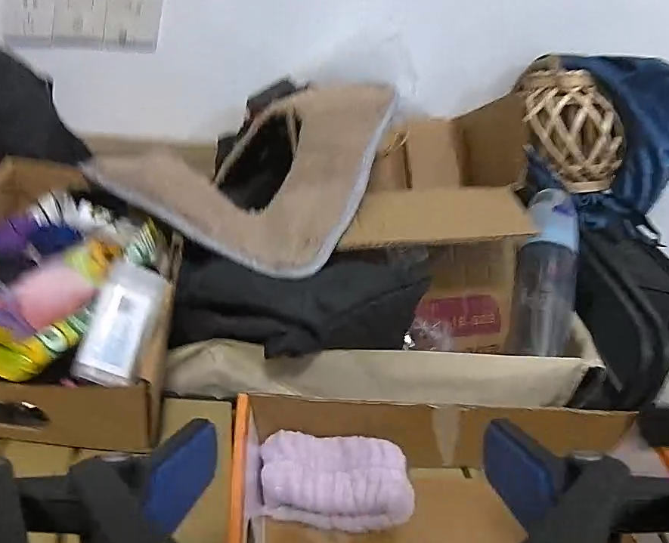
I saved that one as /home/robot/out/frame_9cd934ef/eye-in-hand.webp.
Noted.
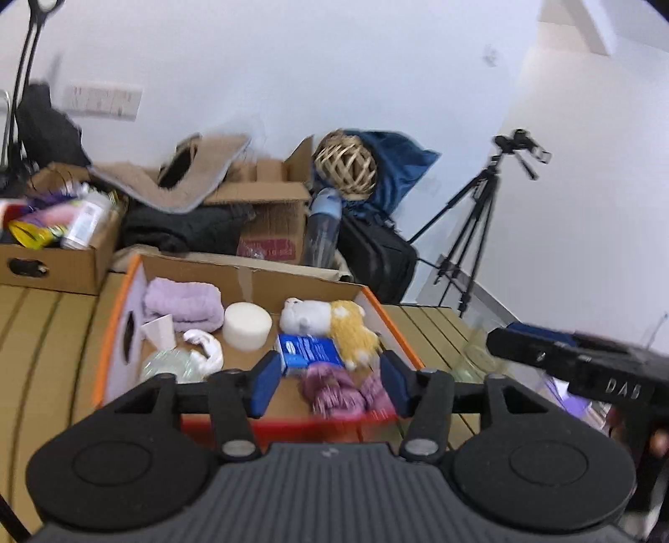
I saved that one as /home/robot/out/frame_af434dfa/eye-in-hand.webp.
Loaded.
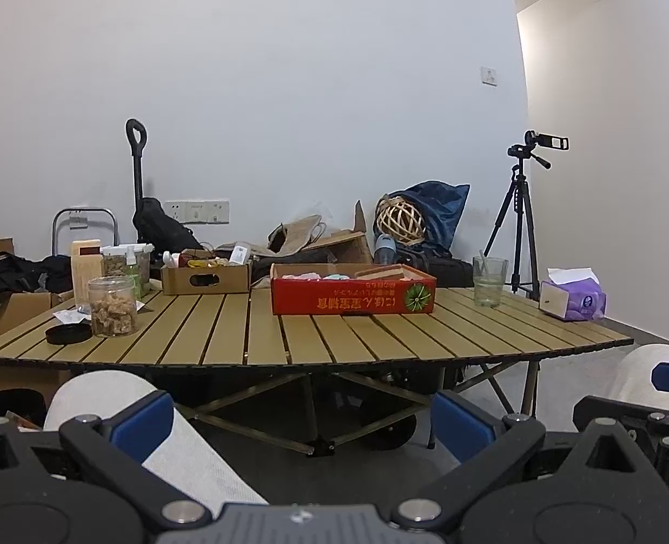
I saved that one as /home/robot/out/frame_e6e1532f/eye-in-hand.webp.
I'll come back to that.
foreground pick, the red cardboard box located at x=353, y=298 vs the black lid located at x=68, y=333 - the black lid
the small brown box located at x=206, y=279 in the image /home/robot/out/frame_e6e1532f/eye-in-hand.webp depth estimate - 0.944 meters
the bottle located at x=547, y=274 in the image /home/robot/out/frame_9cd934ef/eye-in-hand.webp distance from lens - 0.610 meters
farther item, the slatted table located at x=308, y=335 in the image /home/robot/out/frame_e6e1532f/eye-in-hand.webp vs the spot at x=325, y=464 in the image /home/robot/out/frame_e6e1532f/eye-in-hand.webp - the spot at x=325, y=464 in the image /home/robot/out/frame_e6e1532f/eye-in-hand.webp
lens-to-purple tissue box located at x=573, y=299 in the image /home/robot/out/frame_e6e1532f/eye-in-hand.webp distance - 0.734 meters
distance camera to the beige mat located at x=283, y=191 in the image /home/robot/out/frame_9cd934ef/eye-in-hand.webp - 0.573 meters
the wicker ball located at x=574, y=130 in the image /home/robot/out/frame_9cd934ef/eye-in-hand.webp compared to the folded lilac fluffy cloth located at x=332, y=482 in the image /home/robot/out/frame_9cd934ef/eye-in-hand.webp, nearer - the folded lilac fluffy cloth
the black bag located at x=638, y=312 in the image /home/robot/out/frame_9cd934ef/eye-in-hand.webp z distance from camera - 0.536 meters
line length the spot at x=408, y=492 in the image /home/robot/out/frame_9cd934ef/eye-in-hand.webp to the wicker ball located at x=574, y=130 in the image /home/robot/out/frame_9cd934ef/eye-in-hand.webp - 0.655 meters
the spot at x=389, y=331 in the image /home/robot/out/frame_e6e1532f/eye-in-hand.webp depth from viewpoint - 0.680 meters
